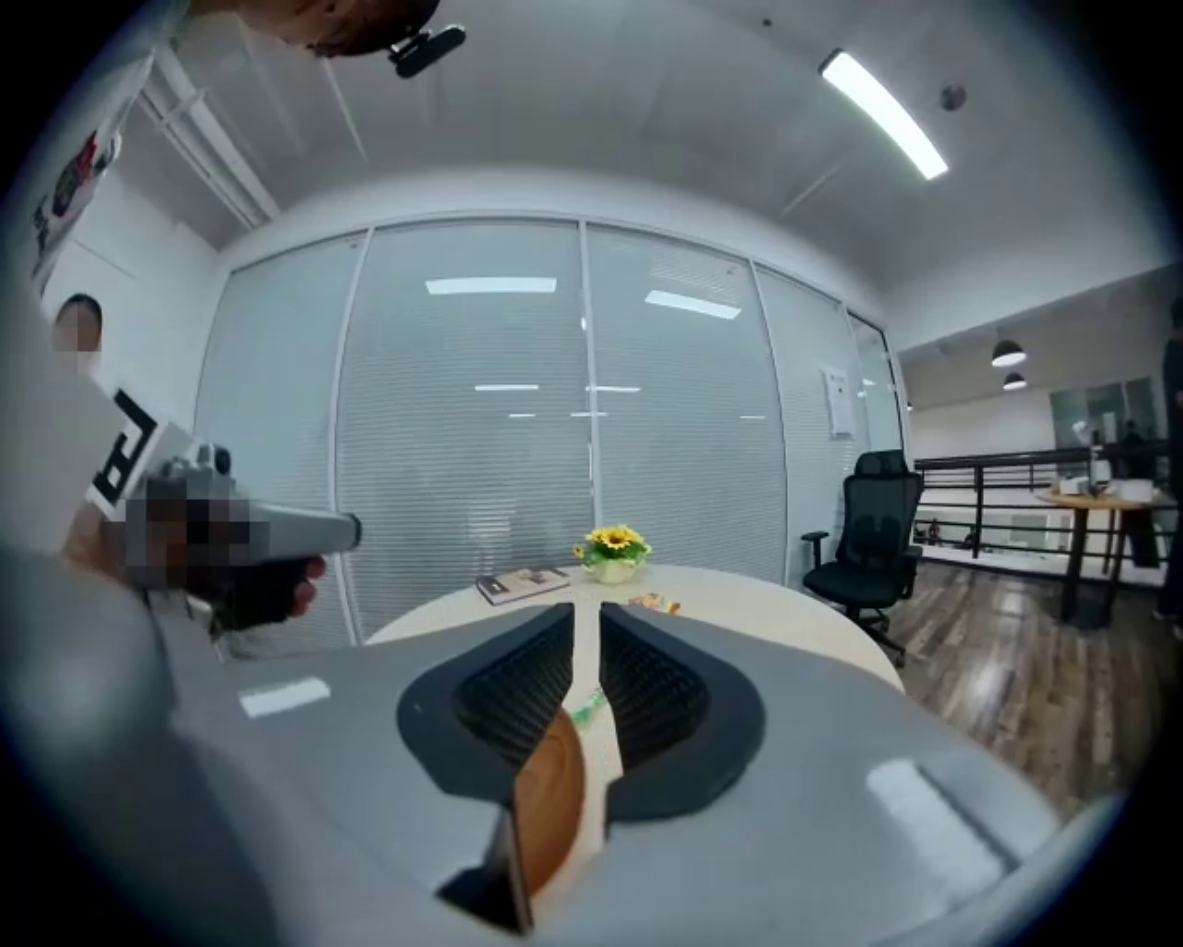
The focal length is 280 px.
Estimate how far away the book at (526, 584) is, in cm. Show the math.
Actual span ≈ 25.1 cm
Edge pixels: (480, 592), (568, 577)
Span in the image = √((568 - 480)² + (592 - 577)²) = 89 px
Distance from the camera = focal length × actual span / span in the image = 280 × 25.1 / 89 = 79.0 cm
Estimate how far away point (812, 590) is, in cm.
115.2
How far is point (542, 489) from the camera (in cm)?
108.9
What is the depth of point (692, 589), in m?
0.695
